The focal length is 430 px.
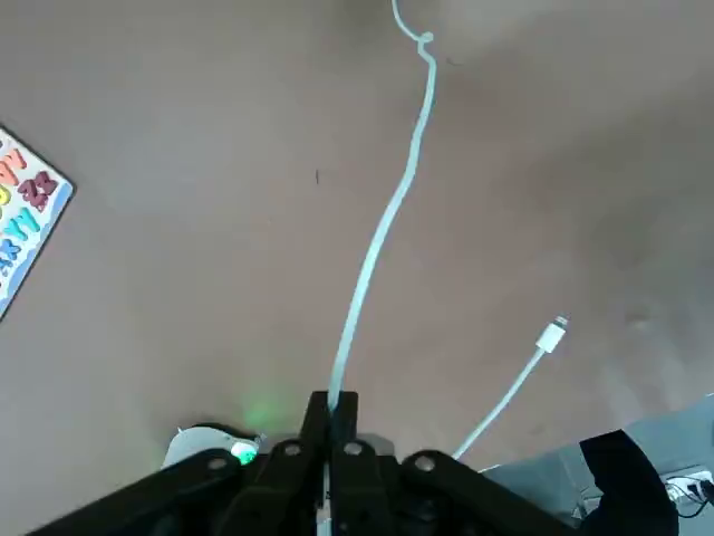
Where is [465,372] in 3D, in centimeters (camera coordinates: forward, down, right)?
(62.1, 14.1, 15.3)

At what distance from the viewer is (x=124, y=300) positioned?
0.64 metres

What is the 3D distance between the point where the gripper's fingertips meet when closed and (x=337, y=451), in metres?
0.05

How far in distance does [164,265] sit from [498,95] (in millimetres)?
493

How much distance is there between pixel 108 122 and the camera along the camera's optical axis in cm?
55.6

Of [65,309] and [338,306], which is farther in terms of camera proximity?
[65,309]

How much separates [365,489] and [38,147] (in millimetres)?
687

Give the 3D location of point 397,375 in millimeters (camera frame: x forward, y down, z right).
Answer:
(634, 148, 57)

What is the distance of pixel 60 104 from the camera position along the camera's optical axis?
55.5cm

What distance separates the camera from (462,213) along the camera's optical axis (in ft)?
1.80

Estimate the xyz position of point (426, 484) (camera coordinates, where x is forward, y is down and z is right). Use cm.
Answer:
(9.7, 4.7, 1.5)

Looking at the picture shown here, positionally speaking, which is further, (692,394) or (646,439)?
(646,439)

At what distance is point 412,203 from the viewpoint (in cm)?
55.1

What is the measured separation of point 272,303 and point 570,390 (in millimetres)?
443

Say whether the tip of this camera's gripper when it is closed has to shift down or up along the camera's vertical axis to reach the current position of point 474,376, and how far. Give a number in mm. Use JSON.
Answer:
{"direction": "down", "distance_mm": 97}

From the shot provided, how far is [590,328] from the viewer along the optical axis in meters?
0.58

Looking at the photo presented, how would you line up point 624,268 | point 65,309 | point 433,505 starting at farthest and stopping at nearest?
point 65,309, point 624,268, point 433,505

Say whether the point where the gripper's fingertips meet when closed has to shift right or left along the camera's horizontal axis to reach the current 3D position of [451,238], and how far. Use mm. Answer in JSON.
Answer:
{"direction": "right", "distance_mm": 128}

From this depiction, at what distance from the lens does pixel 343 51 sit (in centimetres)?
50.2

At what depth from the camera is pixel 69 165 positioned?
0.58 meters

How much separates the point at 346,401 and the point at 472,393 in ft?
1.75

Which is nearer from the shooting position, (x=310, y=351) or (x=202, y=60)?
(x=202, y=60)

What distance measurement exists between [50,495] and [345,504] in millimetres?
975

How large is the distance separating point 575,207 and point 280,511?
54.6 centimetres

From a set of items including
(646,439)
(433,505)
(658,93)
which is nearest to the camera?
(433,505)

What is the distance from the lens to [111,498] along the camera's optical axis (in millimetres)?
91

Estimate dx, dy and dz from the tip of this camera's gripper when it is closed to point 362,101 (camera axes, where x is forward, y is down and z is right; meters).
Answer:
(0.361, -0.258, 0.012)
